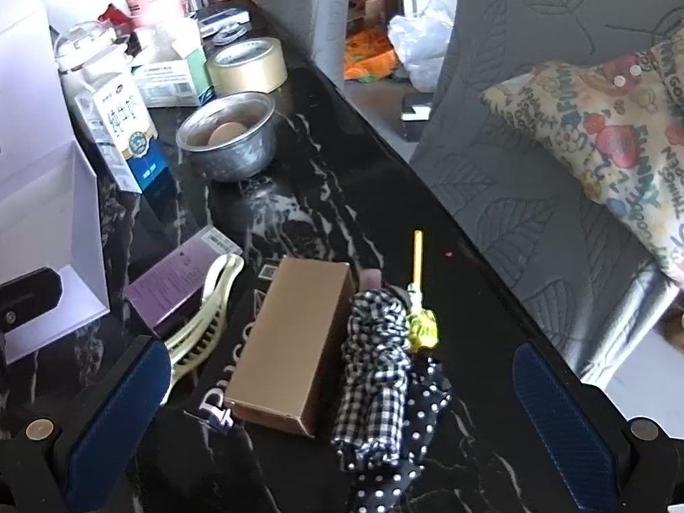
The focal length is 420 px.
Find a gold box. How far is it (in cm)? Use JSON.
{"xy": [290, 350], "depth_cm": 21.3}
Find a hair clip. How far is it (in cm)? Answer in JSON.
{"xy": [201, 323], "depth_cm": 25.3}
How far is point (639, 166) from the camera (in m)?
0.237
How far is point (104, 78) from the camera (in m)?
0.343
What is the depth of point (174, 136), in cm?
47.5
